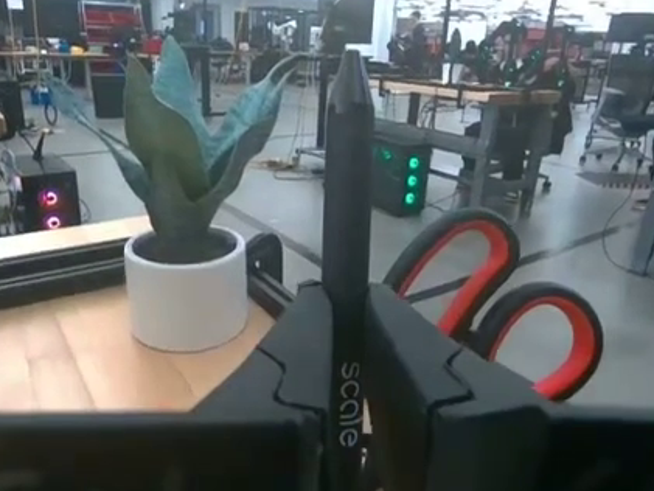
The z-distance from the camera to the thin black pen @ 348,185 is 10 centimeters.
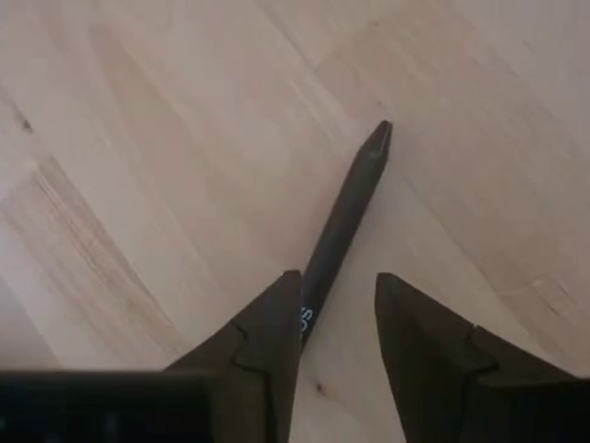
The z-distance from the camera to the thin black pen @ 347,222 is 12 centimeters.
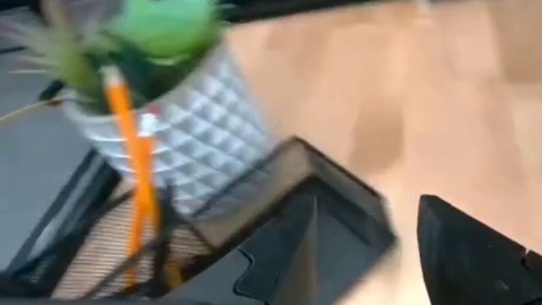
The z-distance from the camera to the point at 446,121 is 36 centimeters.
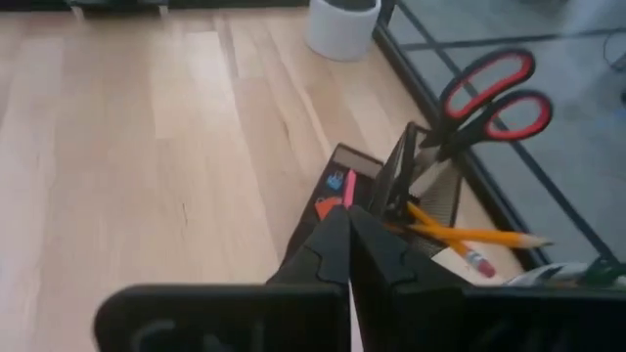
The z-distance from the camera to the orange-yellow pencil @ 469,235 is 18 centimeters.
